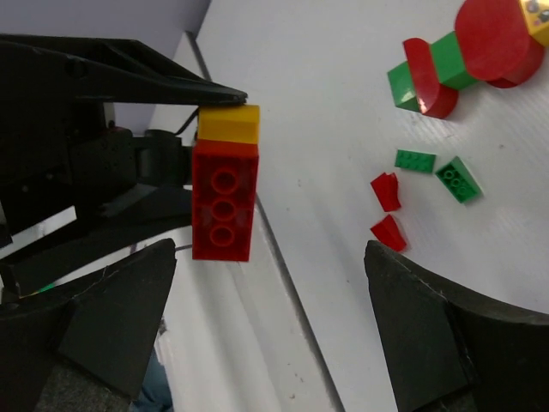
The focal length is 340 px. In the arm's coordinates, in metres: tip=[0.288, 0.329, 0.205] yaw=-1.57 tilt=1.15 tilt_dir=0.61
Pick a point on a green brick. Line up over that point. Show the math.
Green brick: pixel (413, 160)
Going straight down, the gripper lands at: (465, 223)
Gap right in the image ≈ -0.040 m
Gap up in the image ≈ 0.051 m
Image right, in the arm's axes = (cos(yaw), sin(yaw)) = (cos(-1.57), sin(-1.57)) = (0.001, -1.000)
Image up, in the arm's axes = (-sin(yaw), cos(yaw)) = (1.000, 0.001)
Move = gap right × image right + gap up × image up = -0.040 × (0.001, -1.000) + 0.051 × (1.000, 0.001) = (0.051, 0.040) m
New position = tip + move = (0.288, 0.329) + (0.051, 0.040) = (0.339, 0.369) m
Distance to move = √(0.051² + 0.040²) = 0.065 m
Lined up before the move (within 0.02 m)? 0.065 ≥ 0.02, so no
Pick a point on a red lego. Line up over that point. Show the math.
Red lego: pixel (224, 165)
Going straight down, the gripper lands at: (465, 223)
Gap right in the image ≈ -0.027 m
Gap up in the image ≈ 0.037 m
Image right, in the arm's axes = (cos(yaw), sin(yaw)) = (cos(-1.57), sin(-1.57)) = (0.001, -1.000)
Image up, in the arm's axes = (-sin(yaw), cos(yaw)) = (1.000, 0.001)
Move = gap right × image right + gap up × image up = -0.027 × (0.001, -1.000) + 0.037 × (1.000, 0.001) = (0.037, 0.027) m
New position = tip + move = (0.288, 0.329) + (0.037, 0.027) = (0.325, 0.356) m
Distance to move = √(0.037² + 0.027²) = 0.046 m
Lined up before the move (within 0.02 m)? 0.046 ≥ 0.02, so no
